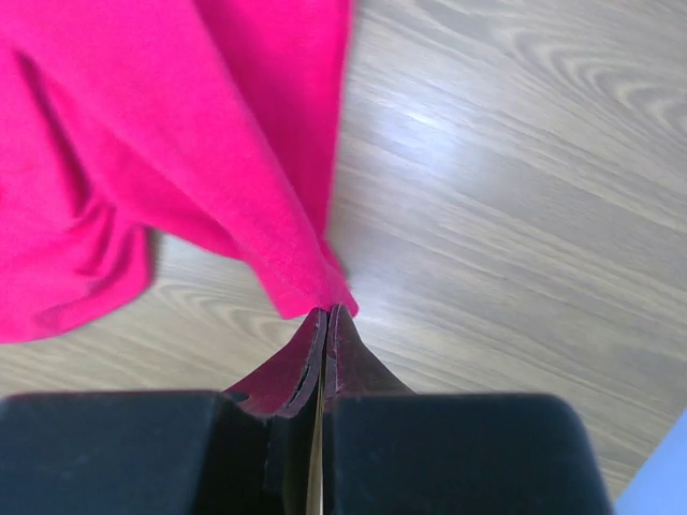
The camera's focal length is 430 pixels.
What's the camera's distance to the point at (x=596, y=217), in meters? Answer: 0.255 meters.
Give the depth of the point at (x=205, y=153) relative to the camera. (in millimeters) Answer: 211 millimeters.
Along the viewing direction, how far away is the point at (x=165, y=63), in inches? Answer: 7.9 inches.
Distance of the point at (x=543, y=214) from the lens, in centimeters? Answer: 25.5 centimeters.
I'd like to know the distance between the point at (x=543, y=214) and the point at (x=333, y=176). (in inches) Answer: 5.1 inches.
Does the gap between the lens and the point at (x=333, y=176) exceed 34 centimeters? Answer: Nope.
